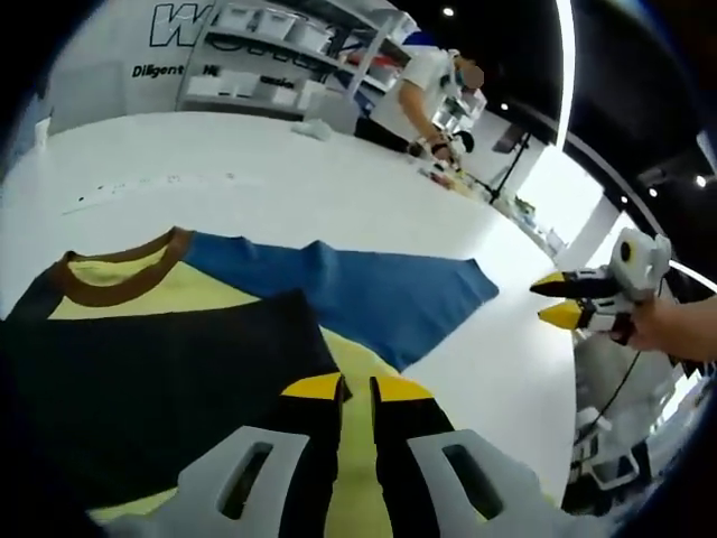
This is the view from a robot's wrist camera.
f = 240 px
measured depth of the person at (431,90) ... 97.3cm
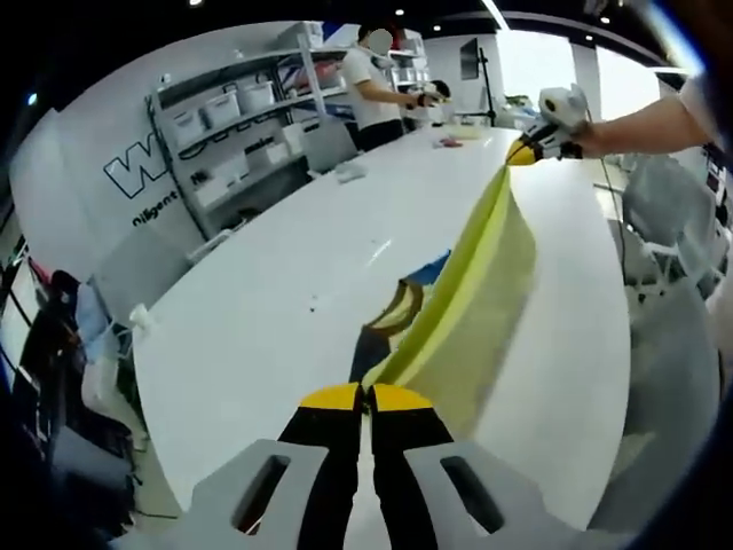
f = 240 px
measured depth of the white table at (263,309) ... 47.9cm
